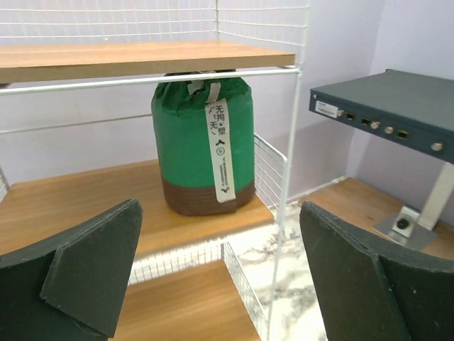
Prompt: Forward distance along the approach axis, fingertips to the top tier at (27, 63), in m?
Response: 0.08 m

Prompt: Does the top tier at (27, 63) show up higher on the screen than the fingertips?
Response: Yes

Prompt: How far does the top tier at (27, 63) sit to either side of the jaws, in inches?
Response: Left: 5 in

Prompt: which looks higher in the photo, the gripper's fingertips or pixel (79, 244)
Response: The gripper's fingertips

